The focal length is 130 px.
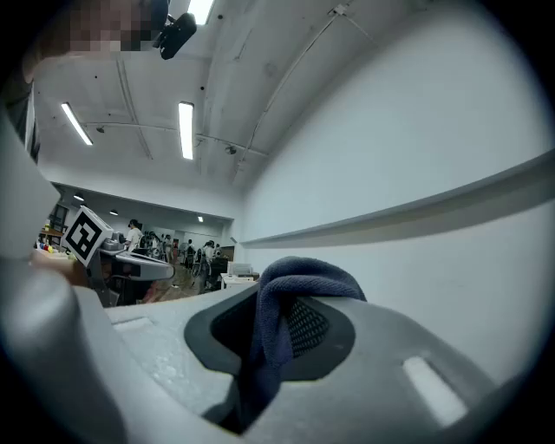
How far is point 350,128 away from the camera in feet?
2.69

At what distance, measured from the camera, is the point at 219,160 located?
2864mm

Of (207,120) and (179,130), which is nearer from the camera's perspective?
(179,130)

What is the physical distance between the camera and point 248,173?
3074 millimetres

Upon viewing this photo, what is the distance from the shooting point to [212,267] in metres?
2.96

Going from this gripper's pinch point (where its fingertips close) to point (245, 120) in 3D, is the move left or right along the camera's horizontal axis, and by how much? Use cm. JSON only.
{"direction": "left", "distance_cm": 50.2}

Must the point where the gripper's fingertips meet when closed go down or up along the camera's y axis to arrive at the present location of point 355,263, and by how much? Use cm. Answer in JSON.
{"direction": "down", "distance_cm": 25.8}

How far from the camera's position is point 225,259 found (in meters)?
3.10

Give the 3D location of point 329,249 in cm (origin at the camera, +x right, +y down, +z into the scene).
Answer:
(45.8, 25.6, 105.7)

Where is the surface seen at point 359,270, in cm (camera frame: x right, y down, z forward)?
(57.9, 35.1, 78.1)

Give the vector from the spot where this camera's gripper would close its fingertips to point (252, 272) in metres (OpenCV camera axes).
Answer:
(-0.431, 0.978, 2.296)

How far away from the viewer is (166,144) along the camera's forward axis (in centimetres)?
224.9

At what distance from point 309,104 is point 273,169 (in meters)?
1.09

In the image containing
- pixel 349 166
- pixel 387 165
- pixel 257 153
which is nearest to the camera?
pixel 387 165

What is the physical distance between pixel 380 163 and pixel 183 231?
566.5 centimetres

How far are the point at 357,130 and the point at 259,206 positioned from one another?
1840 millimetres

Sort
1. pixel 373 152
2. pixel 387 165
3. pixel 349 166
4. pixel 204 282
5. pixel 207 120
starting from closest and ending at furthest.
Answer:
1. pixel 387 165
2. pixel 373 152
3. pixel 349 166
4. pixel 207 120
5. pixel 204 282

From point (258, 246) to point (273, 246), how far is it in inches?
23.85

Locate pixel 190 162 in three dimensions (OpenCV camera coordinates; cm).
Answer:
(-236.3, -157.9, 310.0)

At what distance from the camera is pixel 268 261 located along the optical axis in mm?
2018

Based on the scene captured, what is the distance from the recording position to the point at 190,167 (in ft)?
10.15

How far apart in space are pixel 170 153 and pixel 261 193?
268.0 cm

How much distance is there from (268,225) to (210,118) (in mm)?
1995

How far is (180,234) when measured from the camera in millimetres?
4332

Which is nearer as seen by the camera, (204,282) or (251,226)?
(251,226)

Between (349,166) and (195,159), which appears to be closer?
(349,166)

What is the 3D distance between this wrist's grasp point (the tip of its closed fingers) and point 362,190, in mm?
850
